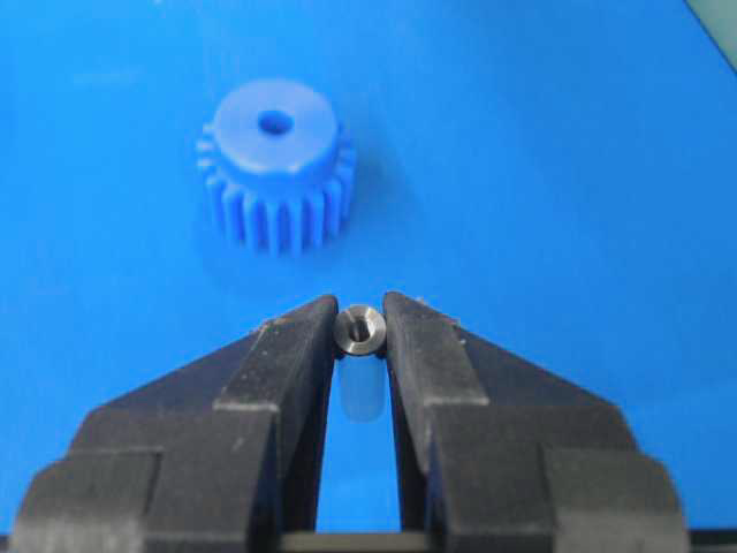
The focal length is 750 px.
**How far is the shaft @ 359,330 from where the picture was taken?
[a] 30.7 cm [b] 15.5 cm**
b

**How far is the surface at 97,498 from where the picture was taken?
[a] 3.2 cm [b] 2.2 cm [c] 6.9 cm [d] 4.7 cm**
c

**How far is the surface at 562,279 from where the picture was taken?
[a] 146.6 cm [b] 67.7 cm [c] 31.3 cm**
c

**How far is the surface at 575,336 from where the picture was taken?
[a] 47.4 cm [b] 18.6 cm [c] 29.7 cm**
c

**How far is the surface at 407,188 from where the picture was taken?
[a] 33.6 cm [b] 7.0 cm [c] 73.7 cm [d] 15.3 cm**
a

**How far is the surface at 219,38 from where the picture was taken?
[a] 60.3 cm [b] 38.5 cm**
b

